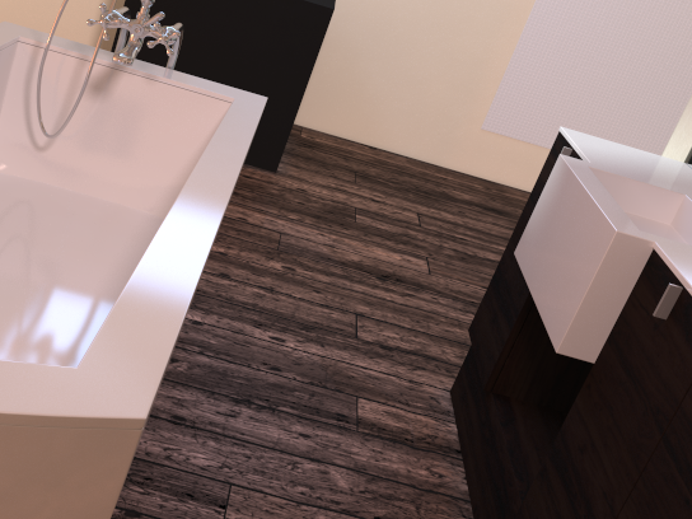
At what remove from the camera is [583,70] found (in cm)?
605

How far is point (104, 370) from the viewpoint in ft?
4.70

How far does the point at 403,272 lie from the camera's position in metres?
4.32

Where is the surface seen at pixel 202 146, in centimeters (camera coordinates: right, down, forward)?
(-41, -32, 319)

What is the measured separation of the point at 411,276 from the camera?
4.30m

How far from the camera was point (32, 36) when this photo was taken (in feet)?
10.3

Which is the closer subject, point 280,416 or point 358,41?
point 280,416

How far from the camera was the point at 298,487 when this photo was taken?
2628 mm

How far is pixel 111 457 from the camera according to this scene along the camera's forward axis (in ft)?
4.51

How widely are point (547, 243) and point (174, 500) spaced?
100cm

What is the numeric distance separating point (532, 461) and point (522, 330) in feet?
1.22

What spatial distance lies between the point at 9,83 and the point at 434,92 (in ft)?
10.9

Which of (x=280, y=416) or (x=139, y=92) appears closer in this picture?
(x=280, y=416)

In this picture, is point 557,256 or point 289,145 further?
point 289,145

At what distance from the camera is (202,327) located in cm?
329

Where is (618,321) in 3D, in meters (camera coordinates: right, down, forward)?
(0.52, 0.12, 2.18)

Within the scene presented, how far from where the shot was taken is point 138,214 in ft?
10.3

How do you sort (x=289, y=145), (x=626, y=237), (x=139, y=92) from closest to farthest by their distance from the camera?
(x=626, y=237), (x=139, y=92), (x=289, y=145)

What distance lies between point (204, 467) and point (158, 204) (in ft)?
2.95

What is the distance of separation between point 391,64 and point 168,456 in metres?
3.83

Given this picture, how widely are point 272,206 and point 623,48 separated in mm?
2418

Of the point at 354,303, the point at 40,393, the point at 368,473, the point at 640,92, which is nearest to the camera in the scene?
the point at 40,393

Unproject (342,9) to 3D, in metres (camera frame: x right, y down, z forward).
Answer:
(-0.02, -1.32, 5.95)
